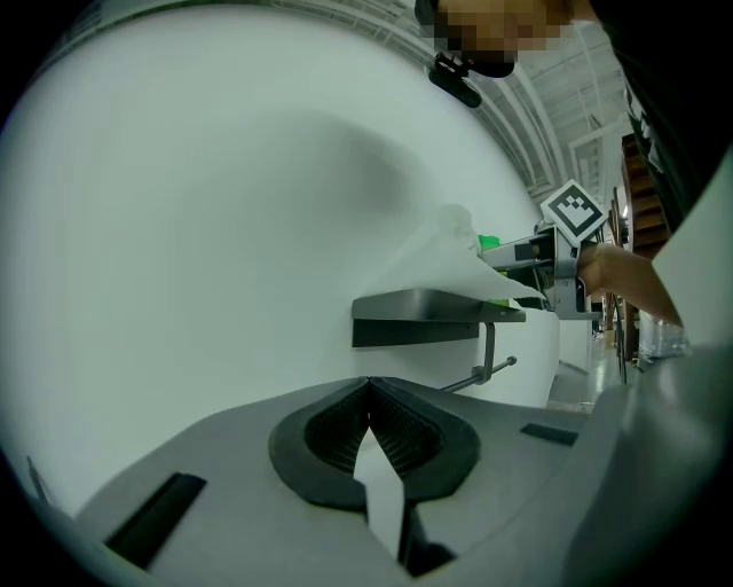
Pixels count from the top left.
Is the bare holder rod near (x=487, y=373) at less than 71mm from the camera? no
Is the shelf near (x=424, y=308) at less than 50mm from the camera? no
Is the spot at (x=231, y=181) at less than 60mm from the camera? no
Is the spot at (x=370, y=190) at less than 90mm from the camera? no
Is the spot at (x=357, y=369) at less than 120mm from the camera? no
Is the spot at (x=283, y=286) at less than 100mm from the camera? no
